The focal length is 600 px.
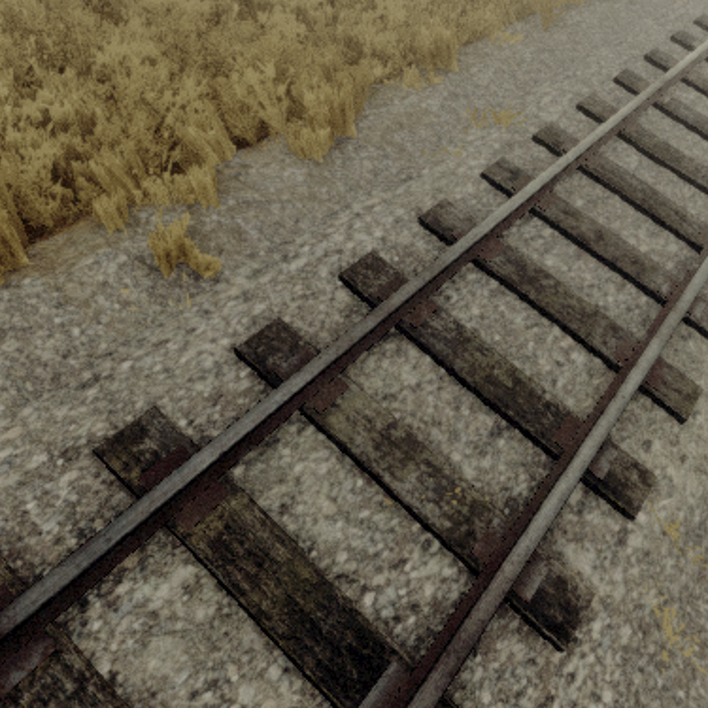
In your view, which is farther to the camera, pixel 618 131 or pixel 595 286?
pixel 618 131

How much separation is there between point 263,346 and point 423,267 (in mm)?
1506

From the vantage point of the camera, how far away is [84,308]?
3.91 metres

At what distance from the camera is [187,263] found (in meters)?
4.30

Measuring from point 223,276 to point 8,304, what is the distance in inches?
53.5

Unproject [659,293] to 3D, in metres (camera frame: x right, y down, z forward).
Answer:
(2.56, -0.51, 5.00)

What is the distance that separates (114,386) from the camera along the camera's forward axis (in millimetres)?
3544

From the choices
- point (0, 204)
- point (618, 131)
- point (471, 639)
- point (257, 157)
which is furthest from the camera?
point (618, 131)

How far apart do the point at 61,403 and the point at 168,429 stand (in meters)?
0.65

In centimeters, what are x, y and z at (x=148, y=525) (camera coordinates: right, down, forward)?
(-102, 84, 305)

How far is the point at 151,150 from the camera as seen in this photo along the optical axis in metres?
4.97

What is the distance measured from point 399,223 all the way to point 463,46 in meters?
4.19

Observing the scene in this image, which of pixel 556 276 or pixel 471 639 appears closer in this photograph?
pixel 471 639

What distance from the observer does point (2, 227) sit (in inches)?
156

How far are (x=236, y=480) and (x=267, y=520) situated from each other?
0.97ft

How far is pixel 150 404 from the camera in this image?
3.49 metres

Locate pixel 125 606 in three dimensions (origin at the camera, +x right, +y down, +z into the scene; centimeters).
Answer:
(-107, 118, 290)

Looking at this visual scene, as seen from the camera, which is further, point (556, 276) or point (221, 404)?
point (556, 276)

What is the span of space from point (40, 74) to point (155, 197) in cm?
211

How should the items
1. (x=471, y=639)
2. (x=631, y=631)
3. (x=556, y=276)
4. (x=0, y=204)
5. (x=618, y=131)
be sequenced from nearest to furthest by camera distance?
(x=471, y=639) < (x=631, y=631) < (x=0, y=204) < (x=556, y=276) < (x=618, y=131)

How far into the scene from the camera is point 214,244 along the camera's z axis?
14.6 ft

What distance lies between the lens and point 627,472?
3913 mm

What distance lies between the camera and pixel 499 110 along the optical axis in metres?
6.42
